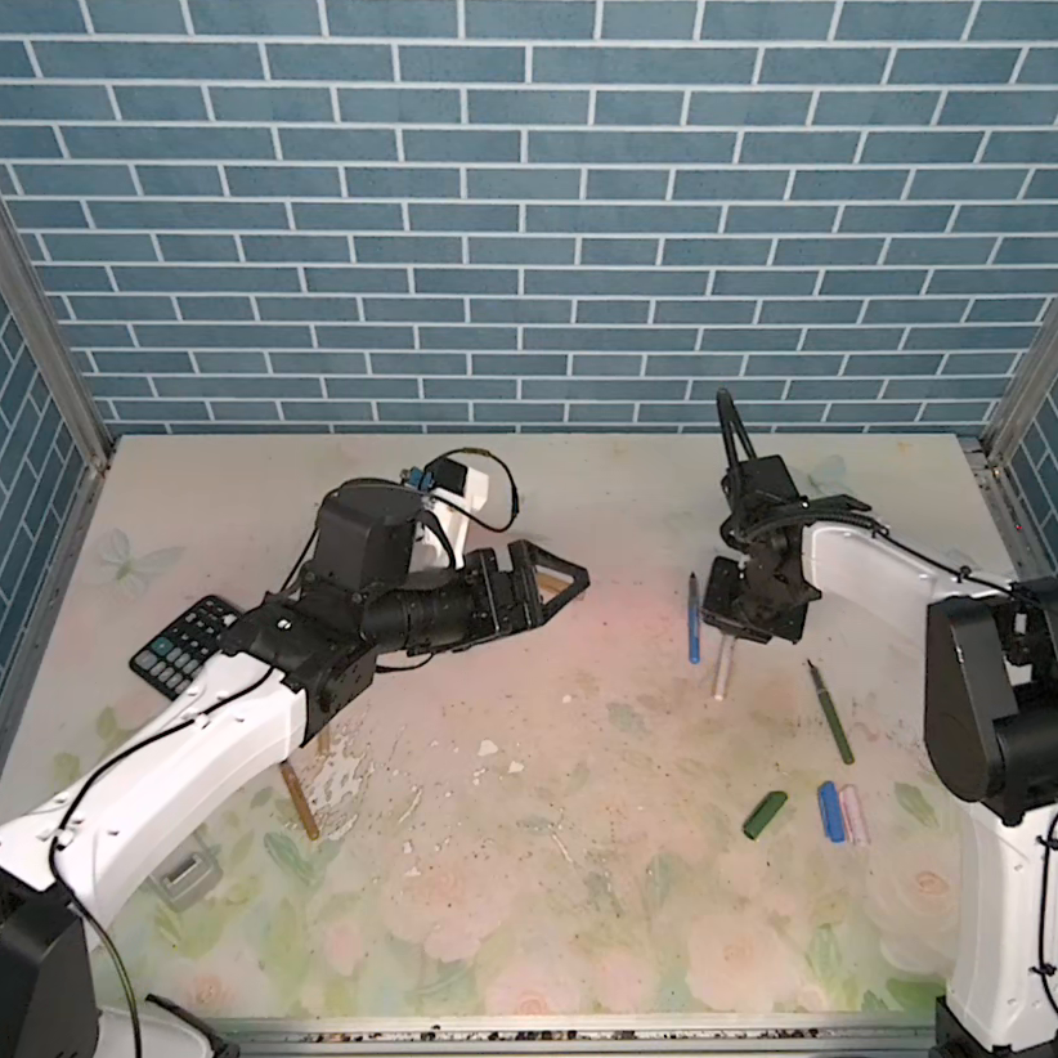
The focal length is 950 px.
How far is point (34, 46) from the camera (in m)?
0.885
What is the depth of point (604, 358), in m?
1.164
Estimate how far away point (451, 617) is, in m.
0.693
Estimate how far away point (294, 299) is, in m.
1.098
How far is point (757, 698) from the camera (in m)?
0.997
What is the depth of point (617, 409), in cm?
123.1
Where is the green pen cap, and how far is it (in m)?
(775, 802), 0.923 m
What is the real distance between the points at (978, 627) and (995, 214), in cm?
64.5
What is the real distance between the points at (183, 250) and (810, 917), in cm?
93.6
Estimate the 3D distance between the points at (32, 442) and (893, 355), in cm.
104.7
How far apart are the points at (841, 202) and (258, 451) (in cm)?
75.8
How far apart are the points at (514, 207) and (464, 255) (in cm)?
8.0
